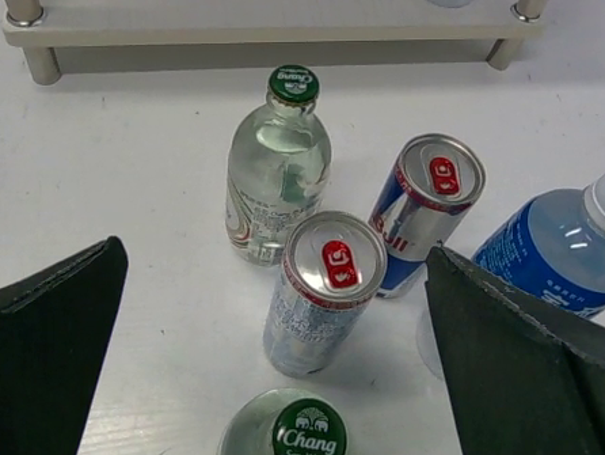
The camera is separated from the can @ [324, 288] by 10.3 inches.
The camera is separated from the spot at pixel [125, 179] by 16.8 inches.
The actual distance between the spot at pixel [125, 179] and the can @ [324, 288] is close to 9.3 inches.
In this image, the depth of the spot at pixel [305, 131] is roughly 11.8 inches.
